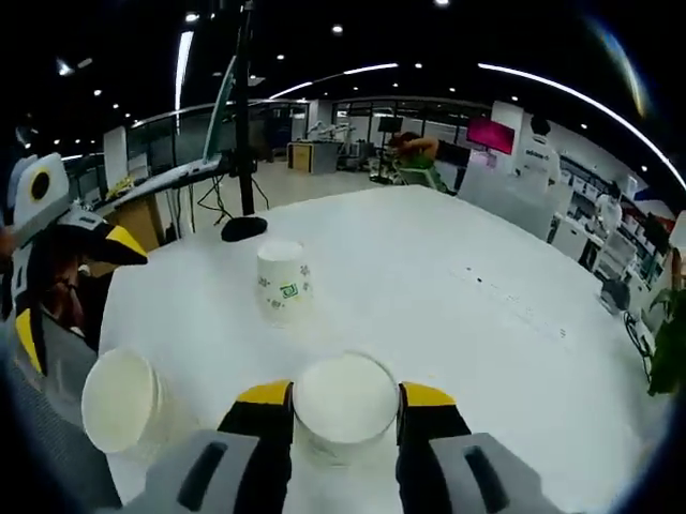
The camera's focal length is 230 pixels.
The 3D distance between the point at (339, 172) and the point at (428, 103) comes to 282.8 cm.
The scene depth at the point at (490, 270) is 39.3 cm.
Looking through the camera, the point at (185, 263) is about 34.3 cm away.
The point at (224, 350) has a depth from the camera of 21.4 cm.
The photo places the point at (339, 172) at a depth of 480.2 cm.
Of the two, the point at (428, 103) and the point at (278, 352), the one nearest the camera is the point at (278, 352).
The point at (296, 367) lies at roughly 21.0 cm from the camera.
